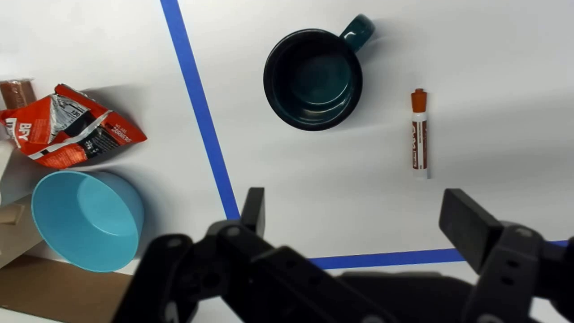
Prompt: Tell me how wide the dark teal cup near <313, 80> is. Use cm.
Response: 10.0 cm, roughly.

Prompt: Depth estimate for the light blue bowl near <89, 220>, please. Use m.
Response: About 0.577 m from the camera.

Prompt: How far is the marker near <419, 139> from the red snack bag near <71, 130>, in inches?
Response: I get 18.0 in.

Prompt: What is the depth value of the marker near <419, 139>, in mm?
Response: I'd estimate 423 mm.

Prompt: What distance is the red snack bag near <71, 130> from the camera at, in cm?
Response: Depth: 44.0 cm.

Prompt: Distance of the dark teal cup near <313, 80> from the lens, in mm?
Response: 422 mm from the camera.

